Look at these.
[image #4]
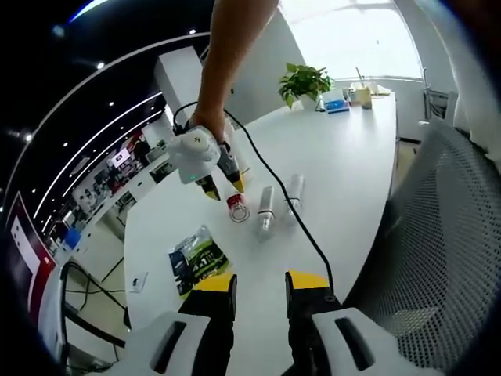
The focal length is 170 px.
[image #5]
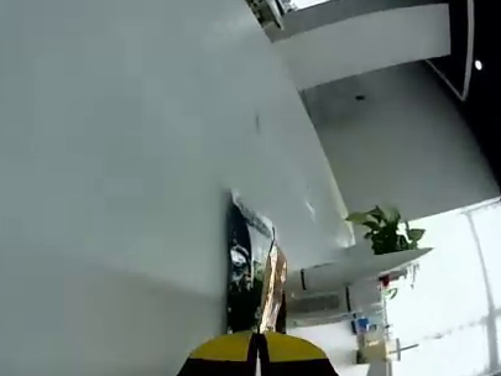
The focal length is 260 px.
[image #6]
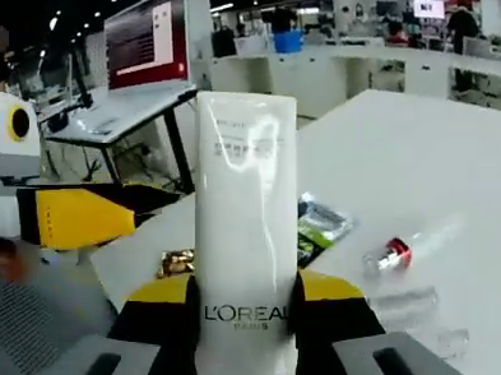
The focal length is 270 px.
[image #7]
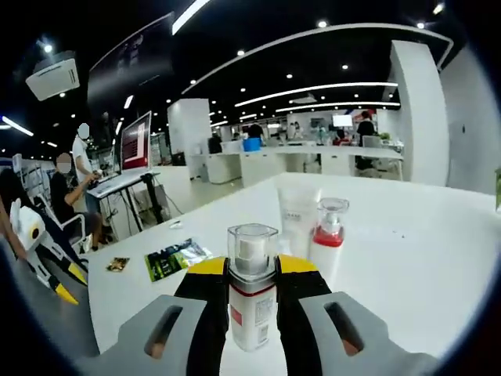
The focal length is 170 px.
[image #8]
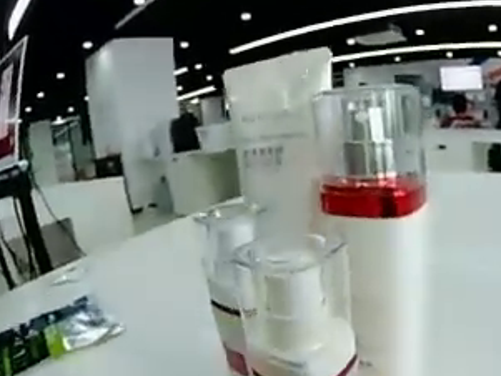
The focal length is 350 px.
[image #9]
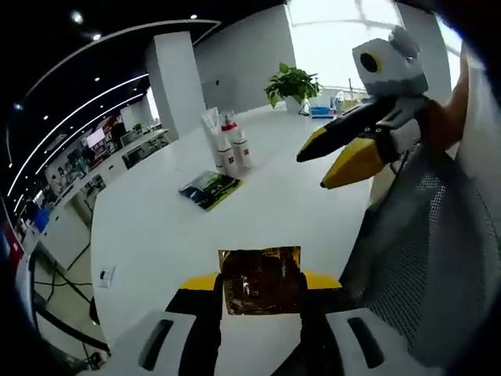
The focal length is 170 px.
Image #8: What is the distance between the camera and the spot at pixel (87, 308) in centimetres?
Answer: Around 34.9 cm.
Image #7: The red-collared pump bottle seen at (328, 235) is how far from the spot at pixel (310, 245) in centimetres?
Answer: My estimate is 2.9 cm.
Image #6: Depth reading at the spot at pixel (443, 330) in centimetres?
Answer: About 21.4 cm.
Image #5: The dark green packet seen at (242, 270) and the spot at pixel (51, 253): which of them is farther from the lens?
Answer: Probably the dark green packet seen at (242, 270).
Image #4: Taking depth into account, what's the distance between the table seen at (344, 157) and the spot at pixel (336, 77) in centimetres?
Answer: It comes to 226.0 cm.
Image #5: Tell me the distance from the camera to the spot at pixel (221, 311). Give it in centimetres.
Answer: The spot at pixel (221, 311) sits about 17.7 cm away.
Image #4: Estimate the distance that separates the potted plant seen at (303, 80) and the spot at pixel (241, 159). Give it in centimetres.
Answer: approx 85.4 cm
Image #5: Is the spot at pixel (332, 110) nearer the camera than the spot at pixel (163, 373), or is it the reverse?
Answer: Closer: the spot at pixel (163, 373)
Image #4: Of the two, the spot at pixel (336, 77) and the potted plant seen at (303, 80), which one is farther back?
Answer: The spot at pixel (336, 77) is the more distant one.
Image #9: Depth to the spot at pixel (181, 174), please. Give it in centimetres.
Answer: Depth: 51.2 cm.
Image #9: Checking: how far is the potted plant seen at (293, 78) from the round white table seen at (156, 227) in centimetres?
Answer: Approximately 110.5 cm.
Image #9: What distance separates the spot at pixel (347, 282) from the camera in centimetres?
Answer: About 16.8 cm.
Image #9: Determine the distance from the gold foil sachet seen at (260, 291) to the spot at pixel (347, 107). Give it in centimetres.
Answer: Roughly 97.0 cm in a straight line.
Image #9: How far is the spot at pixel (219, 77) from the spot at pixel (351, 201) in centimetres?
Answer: 332.3 cm
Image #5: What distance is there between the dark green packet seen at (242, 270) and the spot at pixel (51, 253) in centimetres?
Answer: The distance is about 16.1 cm.
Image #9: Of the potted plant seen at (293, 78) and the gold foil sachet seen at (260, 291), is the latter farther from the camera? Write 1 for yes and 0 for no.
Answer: 0
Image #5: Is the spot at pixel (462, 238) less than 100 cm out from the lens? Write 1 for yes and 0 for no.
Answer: 0
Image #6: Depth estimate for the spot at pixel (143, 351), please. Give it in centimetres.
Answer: That's 6.1 cm.
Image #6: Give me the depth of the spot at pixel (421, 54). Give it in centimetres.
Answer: It's 226.5 cm away.
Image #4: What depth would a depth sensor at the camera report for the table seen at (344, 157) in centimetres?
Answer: I'd say 37.8 cm.
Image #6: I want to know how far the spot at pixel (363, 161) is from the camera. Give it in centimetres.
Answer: Looks like 55.2 cm.
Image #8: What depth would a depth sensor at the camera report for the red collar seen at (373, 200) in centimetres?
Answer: The camera is 11.7 cm from the red collar seen at (373, 200).
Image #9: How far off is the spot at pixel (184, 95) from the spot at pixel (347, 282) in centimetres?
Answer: Approximately 289.3 cm.
